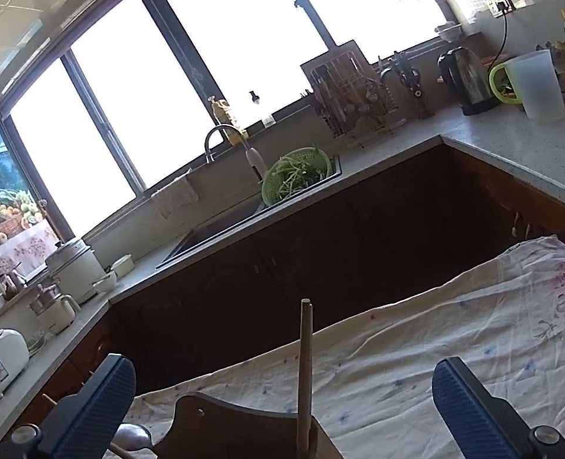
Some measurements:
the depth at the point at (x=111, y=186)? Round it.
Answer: Approx. 2.05 m.
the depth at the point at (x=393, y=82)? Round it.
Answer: Approx. 1.36 m.
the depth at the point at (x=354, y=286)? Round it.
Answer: Approx. 1.25 m.
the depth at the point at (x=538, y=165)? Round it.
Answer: Approx. 0.51 m.
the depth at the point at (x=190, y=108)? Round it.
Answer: Approx. 1.86 m.
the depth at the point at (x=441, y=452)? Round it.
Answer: Approx. 0.26 m.
